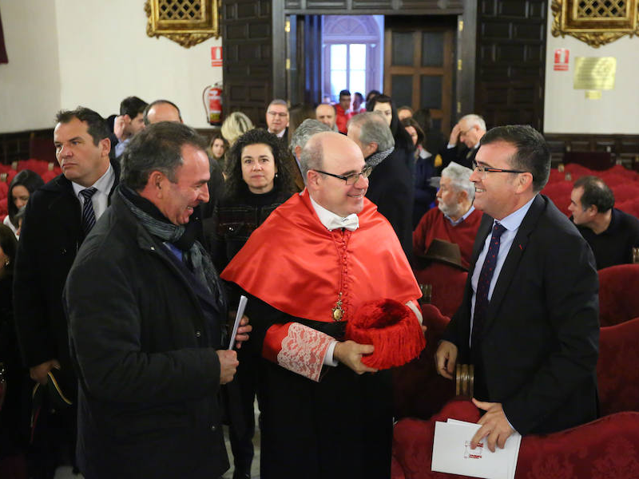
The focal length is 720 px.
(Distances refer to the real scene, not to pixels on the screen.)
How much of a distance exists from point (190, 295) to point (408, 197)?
233 cm

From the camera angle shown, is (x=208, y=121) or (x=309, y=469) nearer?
(x=309, y=469)

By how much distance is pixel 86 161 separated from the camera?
300cm

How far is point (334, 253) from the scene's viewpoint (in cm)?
256

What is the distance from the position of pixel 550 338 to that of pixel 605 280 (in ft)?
5.71

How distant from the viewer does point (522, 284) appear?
2129 mm

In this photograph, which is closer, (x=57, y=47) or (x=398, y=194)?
(x=398, y=194)

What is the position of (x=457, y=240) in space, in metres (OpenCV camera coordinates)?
(0.80, 0.01, 4.19)

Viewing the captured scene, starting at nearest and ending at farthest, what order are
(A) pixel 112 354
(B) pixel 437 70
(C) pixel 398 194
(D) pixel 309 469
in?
(A) pixel 112 354 → (D) pixel 309 469 → (C) pixel 398 194 → (B) pixel 437 70

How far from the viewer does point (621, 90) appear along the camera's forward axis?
1305 cm

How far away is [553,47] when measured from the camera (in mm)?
12905

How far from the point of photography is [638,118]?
43.2 feet

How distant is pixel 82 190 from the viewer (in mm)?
3006

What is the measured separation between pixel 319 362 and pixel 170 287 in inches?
23.8

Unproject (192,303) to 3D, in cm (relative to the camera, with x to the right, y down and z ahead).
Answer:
(-36, 18, 202)

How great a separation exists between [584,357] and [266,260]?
1.10m

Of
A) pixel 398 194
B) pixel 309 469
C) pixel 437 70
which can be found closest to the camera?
pixel 309 469

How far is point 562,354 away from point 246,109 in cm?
1041

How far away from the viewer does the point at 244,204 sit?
3610 millimetres

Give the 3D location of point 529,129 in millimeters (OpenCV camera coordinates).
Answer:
(672, -350, 2291)

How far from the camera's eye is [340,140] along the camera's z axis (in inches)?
96.8

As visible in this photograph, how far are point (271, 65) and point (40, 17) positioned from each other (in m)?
4.66

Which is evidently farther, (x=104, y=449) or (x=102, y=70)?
(x=102, y=70)
